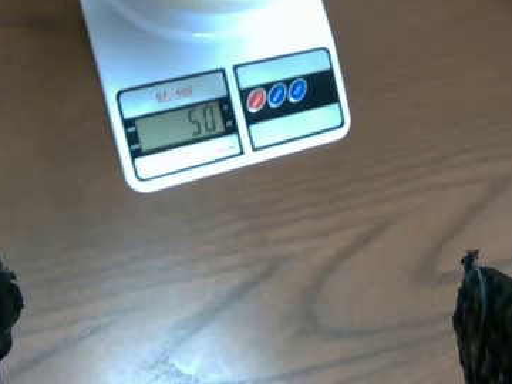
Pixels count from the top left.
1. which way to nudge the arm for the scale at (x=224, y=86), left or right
Left
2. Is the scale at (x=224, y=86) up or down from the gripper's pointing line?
Down
